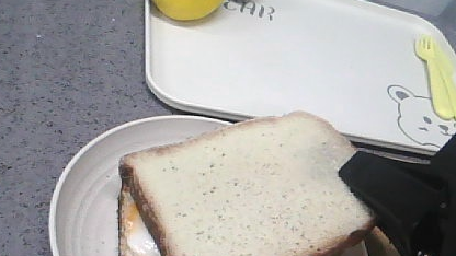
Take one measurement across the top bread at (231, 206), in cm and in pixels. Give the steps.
True span ≈ 13.4 cm
Opposite edges: (157, 243), (353, 148)
Span in the image = sqrt((353 - 157)^2 + (243 - 148)^2) = 218 px
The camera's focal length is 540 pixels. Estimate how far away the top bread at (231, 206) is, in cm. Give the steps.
Distance = focal length * true span / span in the image = 540 * 13.4 / 218 = 33.2 cm
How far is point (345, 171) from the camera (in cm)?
31.6
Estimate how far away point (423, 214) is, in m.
0.28
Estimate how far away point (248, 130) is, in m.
0.34
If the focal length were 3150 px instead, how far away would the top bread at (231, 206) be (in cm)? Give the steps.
Distance = focal length * true span / span in the image = 3150 * 13.4 / 218 = 193.6 cm
